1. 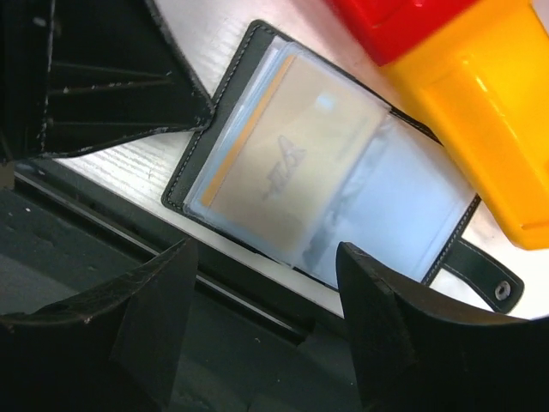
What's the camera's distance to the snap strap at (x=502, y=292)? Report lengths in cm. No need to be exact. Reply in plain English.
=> Depth: 17 centimeters.
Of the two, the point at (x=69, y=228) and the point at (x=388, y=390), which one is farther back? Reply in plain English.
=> The farther one is the point at (x=69, y=228).
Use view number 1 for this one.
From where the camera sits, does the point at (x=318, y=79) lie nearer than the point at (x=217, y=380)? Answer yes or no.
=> Yes.
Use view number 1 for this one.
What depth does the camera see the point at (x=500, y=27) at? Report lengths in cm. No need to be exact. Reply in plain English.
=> Around 17 centimeters.
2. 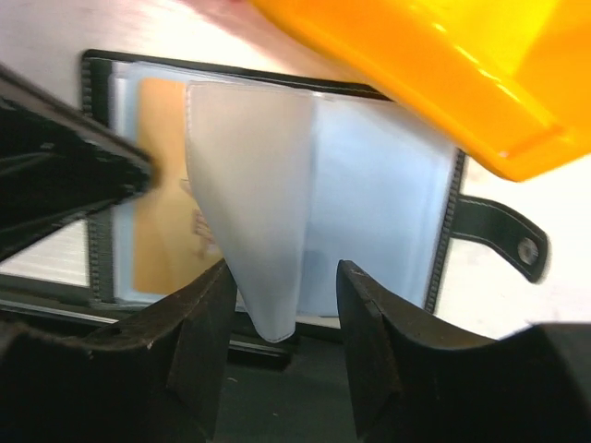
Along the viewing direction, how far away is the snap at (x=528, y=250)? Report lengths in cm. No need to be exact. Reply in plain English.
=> The snap at (x=528, y=250) sits about 15 centimeters away.
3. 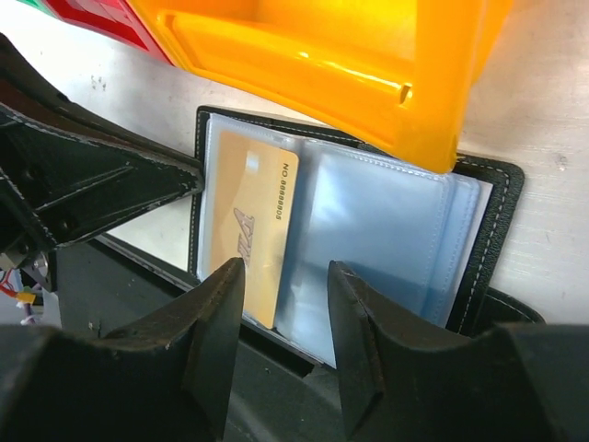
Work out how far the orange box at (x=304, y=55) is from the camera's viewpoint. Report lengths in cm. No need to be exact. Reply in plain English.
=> The orange box at (x=304, y=55) sits about 10 centimeters away.
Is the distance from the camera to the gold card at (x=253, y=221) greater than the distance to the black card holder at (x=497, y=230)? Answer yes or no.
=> Yes.
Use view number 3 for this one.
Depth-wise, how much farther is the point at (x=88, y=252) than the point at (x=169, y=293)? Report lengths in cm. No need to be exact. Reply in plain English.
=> The point at (x=88, y=252) is 7 centimeters farther back.
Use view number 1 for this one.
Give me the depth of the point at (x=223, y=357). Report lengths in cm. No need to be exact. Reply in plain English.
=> Roughly 20 centimeters.
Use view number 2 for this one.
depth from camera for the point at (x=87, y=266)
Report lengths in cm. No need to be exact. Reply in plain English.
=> Maybe 15 centimeters.
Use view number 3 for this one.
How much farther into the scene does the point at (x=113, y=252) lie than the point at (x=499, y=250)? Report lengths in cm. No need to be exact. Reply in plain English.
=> It's 19 centimeters deeper.
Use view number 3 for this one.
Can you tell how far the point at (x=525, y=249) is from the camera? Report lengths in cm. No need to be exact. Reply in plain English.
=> It's 11 centimeters away.
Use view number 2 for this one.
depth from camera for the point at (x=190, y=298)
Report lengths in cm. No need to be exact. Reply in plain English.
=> Close to 10 centimeters.
